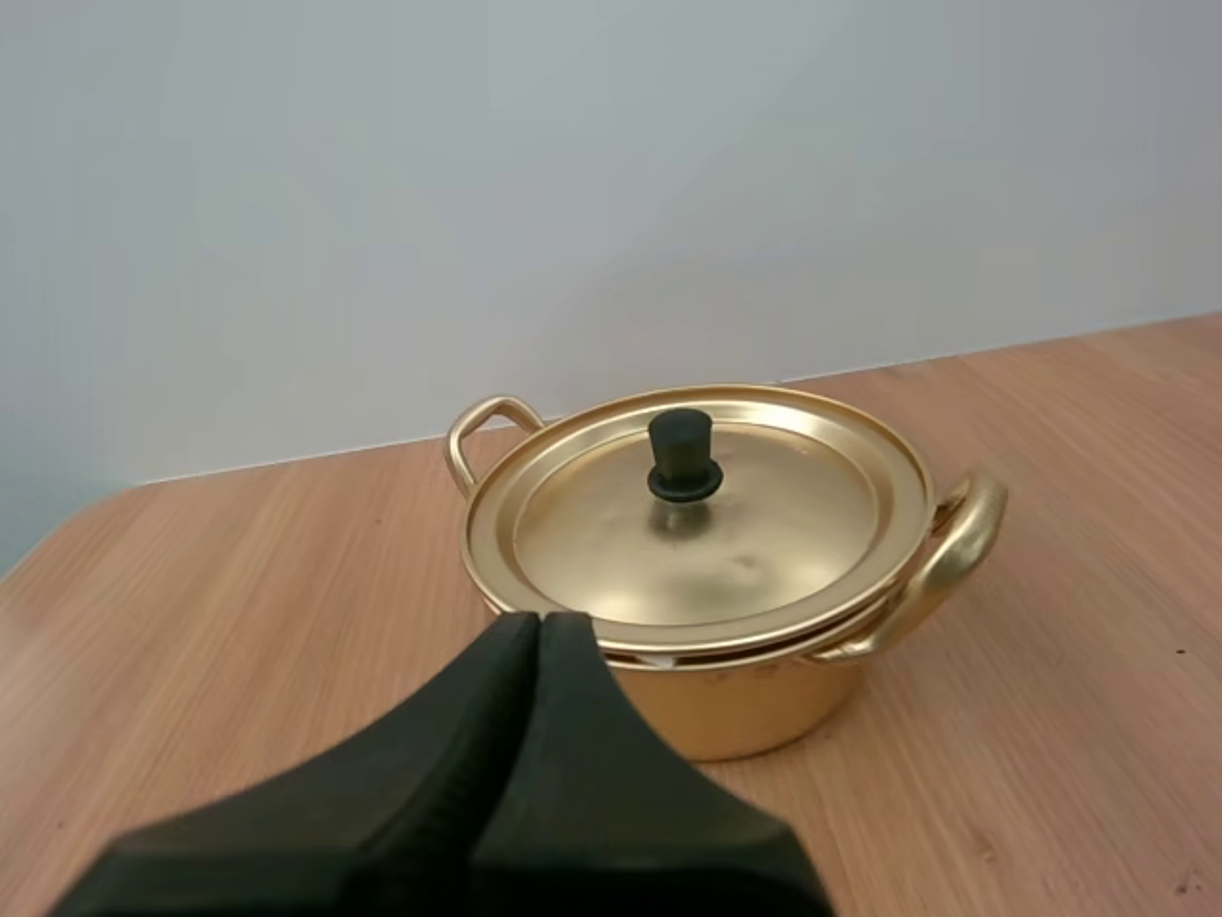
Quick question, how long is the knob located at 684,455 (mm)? It's about 32mm long.
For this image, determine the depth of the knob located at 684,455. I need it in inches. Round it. Approximately 10in.
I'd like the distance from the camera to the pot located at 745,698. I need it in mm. It's 219mm away.
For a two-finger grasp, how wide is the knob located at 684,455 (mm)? 19mm wide.
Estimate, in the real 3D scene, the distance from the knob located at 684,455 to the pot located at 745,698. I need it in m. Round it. Approximately 0.08m.
